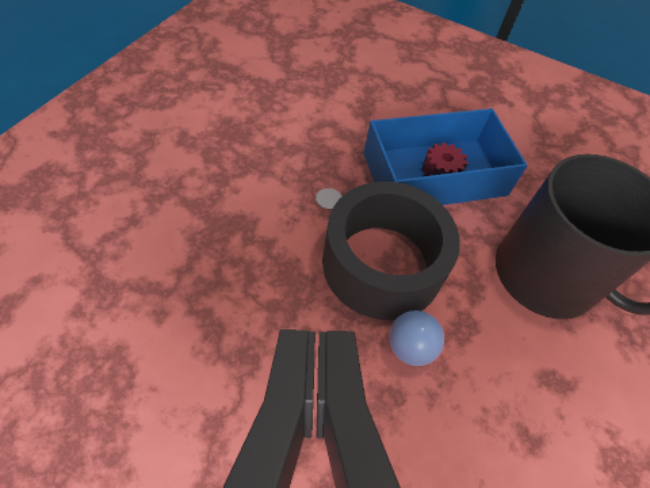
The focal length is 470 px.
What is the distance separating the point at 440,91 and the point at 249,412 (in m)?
0.403

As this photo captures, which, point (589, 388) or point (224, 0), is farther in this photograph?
point (224, 0)

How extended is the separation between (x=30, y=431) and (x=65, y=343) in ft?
0.199

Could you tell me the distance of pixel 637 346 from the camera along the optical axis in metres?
0.379

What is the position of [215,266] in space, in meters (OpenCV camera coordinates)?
(-0.089, 0.018, 0.388)

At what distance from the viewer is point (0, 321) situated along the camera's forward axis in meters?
0.348

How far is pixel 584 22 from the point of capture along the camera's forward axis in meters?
2.179

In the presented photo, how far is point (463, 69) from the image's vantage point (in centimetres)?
56.4

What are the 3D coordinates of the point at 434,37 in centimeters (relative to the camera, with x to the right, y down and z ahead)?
(13.8, -26.1, 59.6)

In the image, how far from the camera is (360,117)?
0.502 m

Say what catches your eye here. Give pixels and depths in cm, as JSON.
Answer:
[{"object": "tray", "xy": [447, 128], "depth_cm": 46.7}, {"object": "mug", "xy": [580, 265], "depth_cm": 32.7}, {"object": "gear", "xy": [444, 160], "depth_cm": 44.3}, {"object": "ball", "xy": [416, 338], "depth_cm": 32.7}, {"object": "coin", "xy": [328, 198], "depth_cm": 43.5}]

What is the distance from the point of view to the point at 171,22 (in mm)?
567

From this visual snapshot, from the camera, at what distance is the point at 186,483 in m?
0.300

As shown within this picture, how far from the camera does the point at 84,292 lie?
1.200ft

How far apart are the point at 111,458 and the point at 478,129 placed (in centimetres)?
42.6

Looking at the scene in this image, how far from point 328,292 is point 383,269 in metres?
0.053
